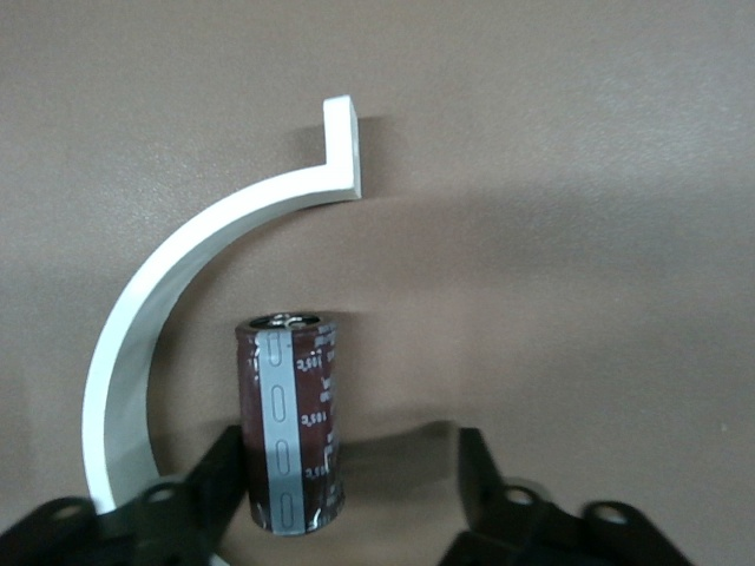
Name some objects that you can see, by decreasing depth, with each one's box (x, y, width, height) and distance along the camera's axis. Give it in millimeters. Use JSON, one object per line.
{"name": "white curved plastic part", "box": [81, 96, 280, 417], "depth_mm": 140}
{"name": "brown cylindrical capacitor", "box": [236, 314, 107, 221], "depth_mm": 126}

